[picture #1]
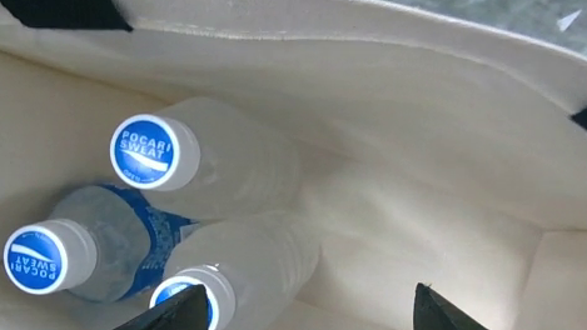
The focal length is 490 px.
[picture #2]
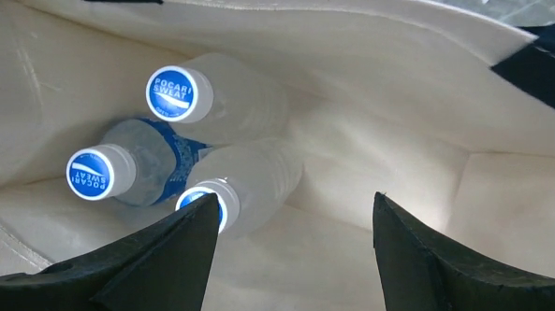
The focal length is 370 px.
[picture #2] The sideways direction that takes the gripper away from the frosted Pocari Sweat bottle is right.
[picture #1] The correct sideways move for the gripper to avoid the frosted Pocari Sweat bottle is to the right.
